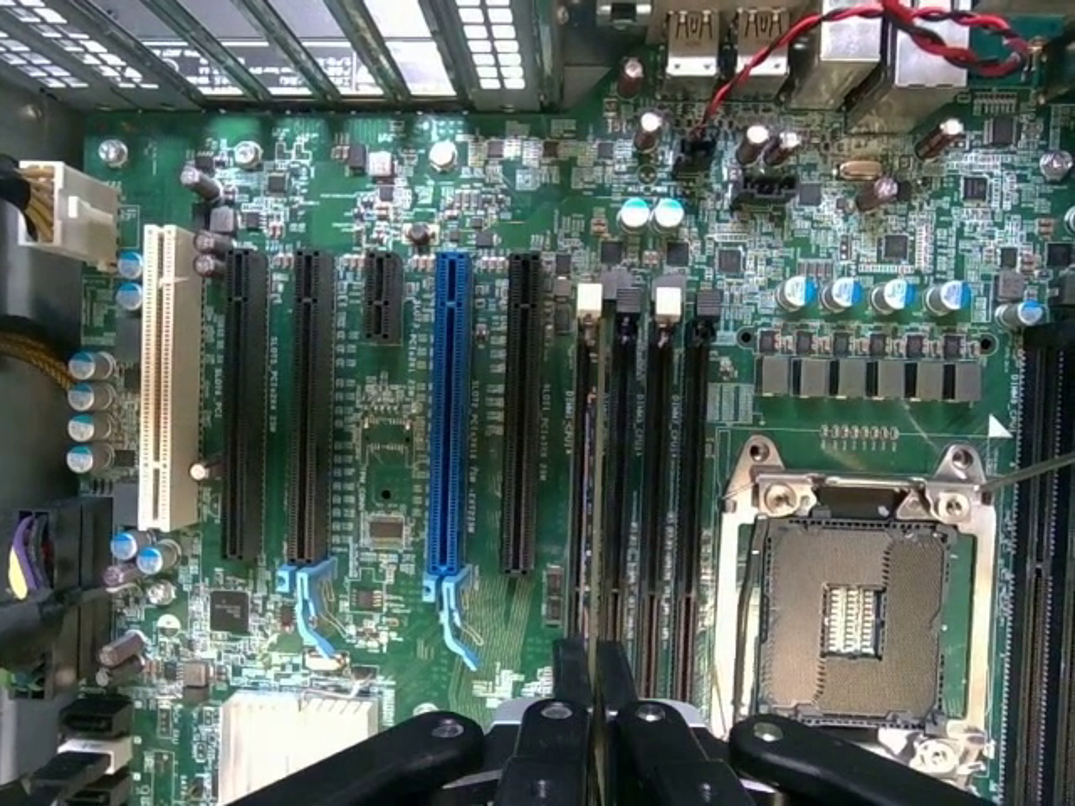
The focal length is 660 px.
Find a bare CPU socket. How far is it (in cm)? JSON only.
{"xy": [859, 612], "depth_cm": 18.7}
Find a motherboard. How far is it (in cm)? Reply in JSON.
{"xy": [370, 455], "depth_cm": 19.7}
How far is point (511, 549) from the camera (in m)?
0.189
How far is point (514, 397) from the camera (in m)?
0.188
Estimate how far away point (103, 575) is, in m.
0.191
